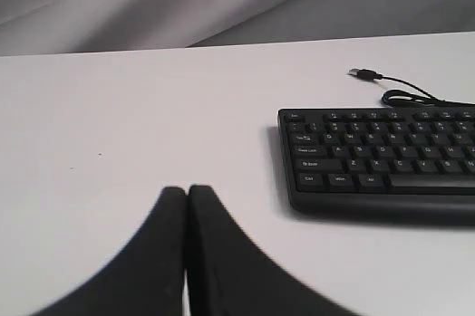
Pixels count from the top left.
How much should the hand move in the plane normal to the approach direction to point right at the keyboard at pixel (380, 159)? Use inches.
Right: 6.4 inches, down: 3.7 inches
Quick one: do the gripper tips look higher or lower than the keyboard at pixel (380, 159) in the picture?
Lower
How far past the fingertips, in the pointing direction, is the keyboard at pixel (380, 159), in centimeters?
24.0 centimeters
